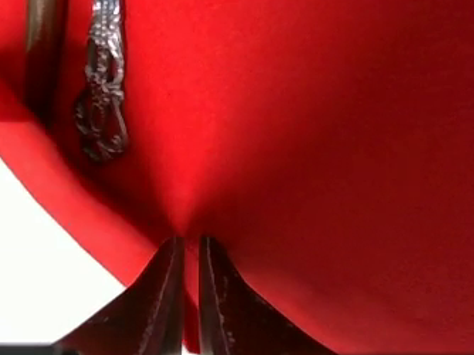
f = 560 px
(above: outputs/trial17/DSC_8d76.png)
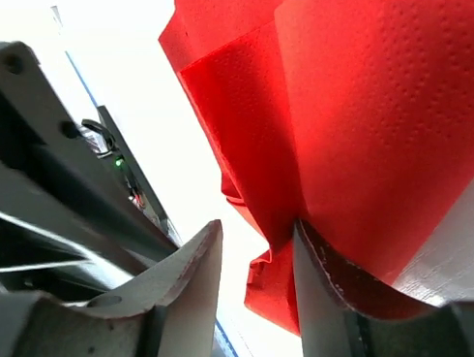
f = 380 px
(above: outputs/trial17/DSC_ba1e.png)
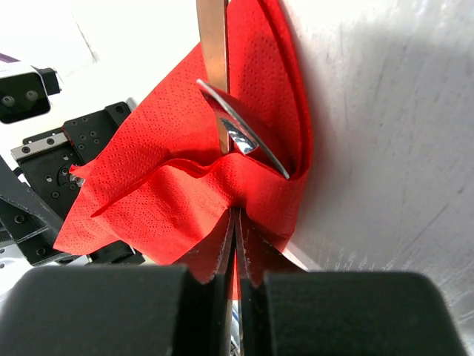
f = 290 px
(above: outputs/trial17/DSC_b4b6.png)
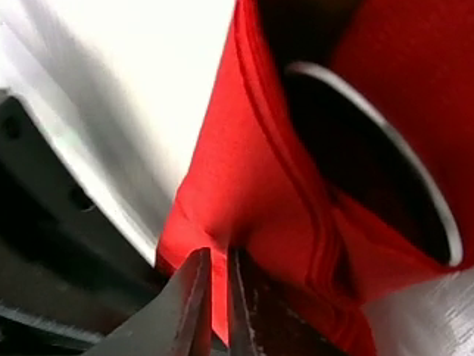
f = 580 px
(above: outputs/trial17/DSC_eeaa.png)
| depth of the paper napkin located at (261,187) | 11 cm |
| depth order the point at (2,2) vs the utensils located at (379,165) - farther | the point at (2,2) |
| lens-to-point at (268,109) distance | 10 cm |
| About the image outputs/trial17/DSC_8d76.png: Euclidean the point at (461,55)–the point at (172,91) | 6 cm |
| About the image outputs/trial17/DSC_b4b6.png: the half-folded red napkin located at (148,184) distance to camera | 14 cm |
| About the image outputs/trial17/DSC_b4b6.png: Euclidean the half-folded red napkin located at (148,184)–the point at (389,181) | 11 cm |
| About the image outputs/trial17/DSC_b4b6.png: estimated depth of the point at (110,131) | 29 cm |
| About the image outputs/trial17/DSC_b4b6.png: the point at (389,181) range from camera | 7 cm |
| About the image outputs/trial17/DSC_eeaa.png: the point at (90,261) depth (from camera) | 19 cm |
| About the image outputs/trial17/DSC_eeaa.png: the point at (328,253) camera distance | 11 cm |
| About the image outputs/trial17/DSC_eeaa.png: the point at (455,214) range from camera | 9 cm |
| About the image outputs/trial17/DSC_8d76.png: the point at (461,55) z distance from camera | 9 cm |
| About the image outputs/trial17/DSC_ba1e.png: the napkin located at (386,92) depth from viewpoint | 9 cm |
